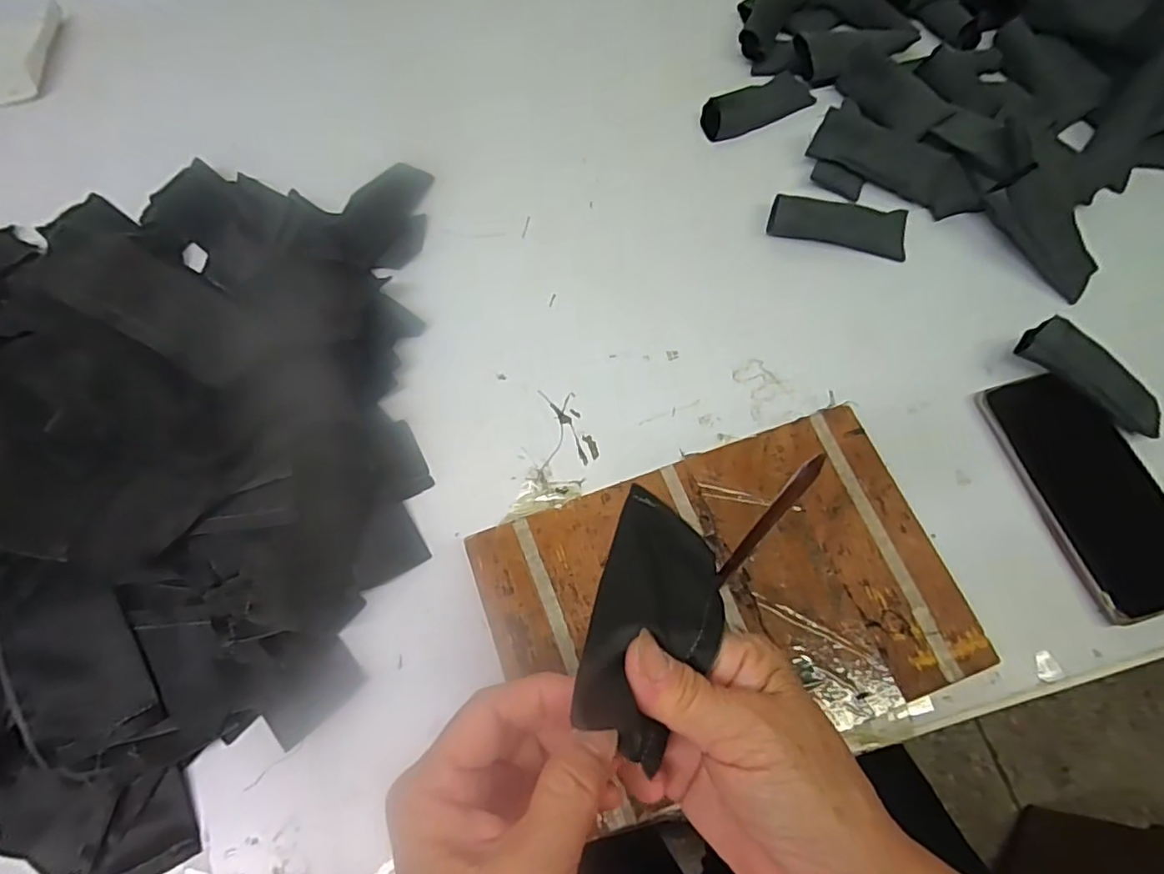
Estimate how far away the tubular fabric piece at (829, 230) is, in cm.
46.6
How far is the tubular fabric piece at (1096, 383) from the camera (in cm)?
40.0
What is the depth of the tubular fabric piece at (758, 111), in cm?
51.8
